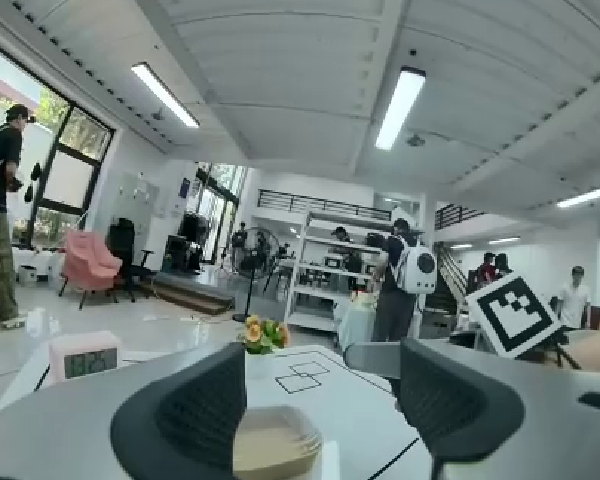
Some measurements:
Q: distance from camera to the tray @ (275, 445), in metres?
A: The depth is 0.23 m.
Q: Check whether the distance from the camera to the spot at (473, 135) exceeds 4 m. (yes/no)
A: No.
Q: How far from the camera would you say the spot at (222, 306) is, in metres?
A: It's 3.22 m away.
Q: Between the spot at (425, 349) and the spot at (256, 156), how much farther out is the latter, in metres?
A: 3.76 m, approximately.
